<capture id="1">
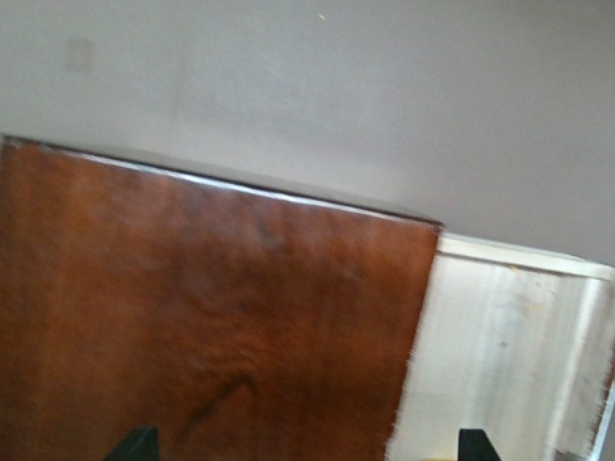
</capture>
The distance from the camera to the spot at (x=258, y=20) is 49 centimetres.
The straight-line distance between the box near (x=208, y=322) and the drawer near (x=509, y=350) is 25 centimetres.
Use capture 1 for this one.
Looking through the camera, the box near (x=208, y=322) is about 31 centimetres away.
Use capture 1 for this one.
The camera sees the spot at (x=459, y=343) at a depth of 40 centimetres.
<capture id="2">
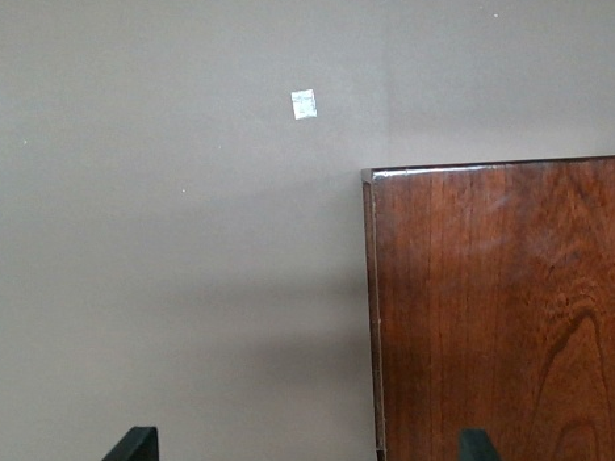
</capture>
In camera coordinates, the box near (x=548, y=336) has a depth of 37 centimetres.
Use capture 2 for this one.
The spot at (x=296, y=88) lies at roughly 56 centimetres from the camera.
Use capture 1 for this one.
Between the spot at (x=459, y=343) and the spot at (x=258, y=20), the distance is 34 centimetres.
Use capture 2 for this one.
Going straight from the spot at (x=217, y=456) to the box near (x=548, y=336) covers 43 centimetres.
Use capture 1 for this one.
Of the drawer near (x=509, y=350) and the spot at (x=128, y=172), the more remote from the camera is the drawer near (x=509, y=350).
